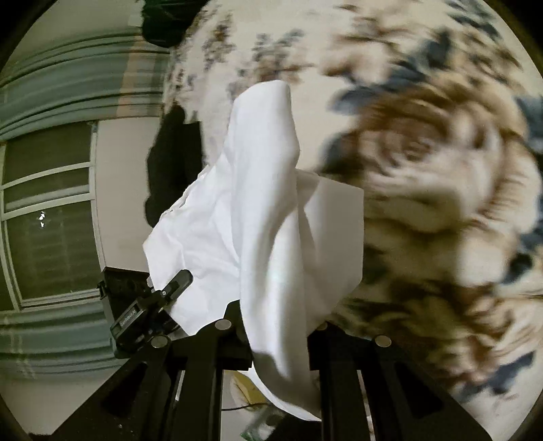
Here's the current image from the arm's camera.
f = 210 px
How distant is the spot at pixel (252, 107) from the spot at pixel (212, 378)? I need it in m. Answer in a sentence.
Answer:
The 3D distance between the spot at pixel (212, 378) and the spot at pixel (252, 107) comes to 0.094 metres.
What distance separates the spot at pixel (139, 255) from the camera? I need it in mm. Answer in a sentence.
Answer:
The camera sees the spot at pixel (139, 255) at a depth of 1308 millimetres.
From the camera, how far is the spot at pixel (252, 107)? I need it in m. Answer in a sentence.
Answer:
The distance from the camera to the spot at pixel (252, 107) is 0.067 metres.
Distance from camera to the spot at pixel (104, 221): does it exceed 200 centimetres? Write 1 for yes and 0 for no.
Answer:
0
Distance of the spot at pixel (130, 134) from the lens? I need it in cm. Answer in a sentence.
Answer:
The distance between the lens and the spot at pixel (130, 134) is 119.4 centimetres.
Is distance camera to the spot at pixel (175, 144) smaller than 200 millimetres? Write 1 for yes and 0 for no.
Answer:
0
